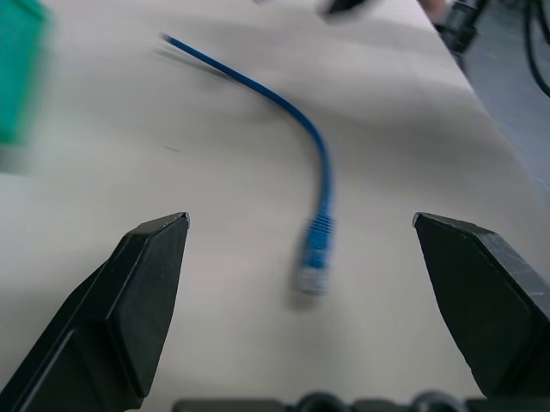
How far away from the viewer does pixel x=15, y=36 sit (cm)? Roughly is fine. Tell me briefly.
Measured from the camera, pixel x=15, y=36 is 17 centimetres away.
From where this photo was taken, how far away is pixel x=249, y=119 (cm)? Roughly is fine. Tell me briefly.
Looking through the camera, pixel x=249, y=119 is about 21 centimetres away.
Between pixel x=443, y=106 and pixel x=249, y=119, what's the distance (cm)? Roughly is fine. Tell me briefly.
The segment joining pixel x=443, y=106 and pixel x=249, y=119 has a length of 16 centimetres.
How far would I have to move to get from pixel x=96, y=308 to pixel x=314, y=195 in a straight line (cm)? Roughly is fine. Tell me briefly.
Between pixel x=96, y=308 and pixel x=314, y=195, the distance is 13 centimetres.
